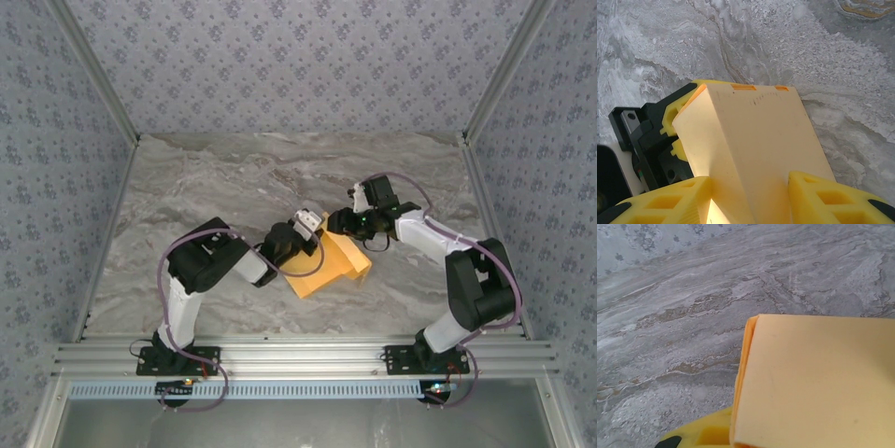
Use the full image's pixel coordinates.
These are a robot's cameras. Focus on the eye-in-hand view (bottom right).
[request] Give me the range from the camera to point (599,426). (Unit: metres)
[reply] 0.161 m
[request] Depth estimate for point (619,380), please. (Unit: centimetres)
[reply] 19.2 cm
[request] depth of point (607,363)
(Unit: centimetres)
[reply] 21.1 cm
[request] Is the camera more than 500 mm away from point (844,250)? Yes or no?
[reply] no
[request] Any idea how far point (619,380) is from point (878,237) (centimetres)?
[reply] 44.9 cm
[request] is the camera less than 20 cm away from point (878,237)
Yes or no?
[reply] no
